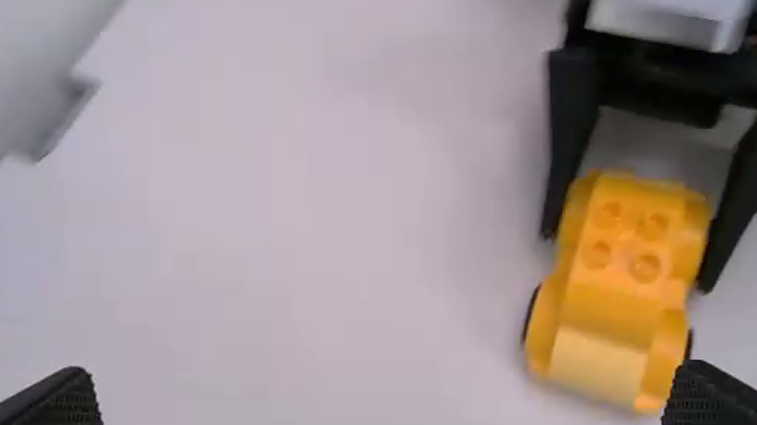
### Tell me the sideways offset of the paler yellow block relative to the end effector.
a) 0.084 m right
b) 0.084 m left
a

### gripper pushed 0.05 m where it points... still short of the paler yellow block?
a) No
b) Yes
b

